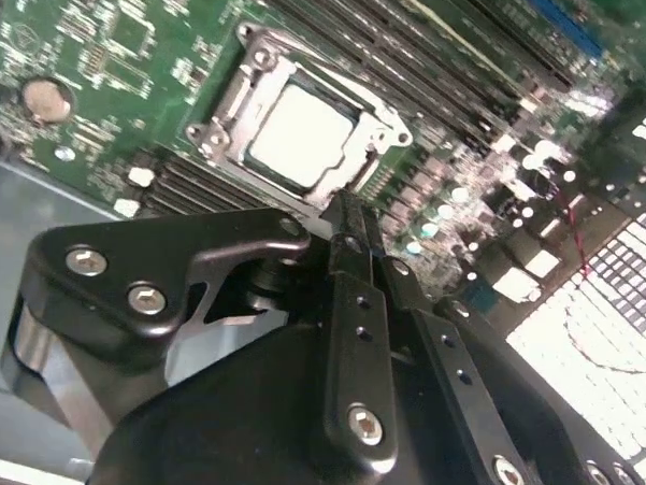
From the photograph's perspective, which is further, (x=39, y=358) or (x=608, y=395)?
(x=608, y=395)

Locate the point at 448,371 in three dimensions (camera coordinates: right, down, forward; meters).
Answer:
(0.024, 0.025, 0.082)

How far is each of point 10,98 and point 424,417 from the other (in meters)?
0.241

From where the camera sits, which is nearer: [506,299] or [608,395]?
[608,395]

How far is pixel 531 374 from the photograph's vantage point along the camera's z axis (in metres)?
0.100

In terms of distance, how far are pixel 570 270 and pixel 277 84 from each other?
0.190 metres

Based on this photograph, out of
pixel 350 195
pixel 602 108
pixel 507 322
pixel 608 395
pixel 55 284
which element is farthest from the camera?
pixel 507 322

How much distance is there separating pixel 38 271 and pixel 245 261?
48mm

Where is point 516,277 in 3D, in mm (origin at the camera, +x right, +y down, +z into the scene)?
(112, 21, 247)

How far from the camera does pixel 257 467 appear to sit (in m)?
0.057

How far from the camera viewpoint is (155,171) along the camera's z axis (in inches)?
8.66

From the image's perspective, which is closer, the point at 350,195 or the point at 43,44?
the point at 350,195

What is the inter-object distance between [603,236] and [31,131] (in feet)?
1.016

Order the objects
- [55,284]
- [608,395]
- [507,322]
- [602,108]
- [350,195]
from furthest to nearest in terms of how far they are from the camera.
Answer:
[507,322] > [602,108] > [608,395] > [350,195] > [55,284]

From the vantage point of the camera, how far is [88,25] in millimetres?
194

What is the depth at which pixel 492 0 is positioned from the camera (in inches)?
7.80

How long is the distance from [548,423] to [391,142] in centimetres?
16.7

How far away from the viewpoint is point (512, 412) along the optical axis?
0.095m

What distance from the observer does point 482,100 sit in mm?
217

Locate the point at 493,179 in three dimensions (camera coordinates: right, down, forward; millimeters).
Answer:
(99, -37, 246)

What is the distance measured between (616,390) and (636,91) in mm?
155

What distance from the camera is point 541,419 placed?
90 mm

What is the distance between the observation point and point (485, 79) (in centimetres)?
21.4
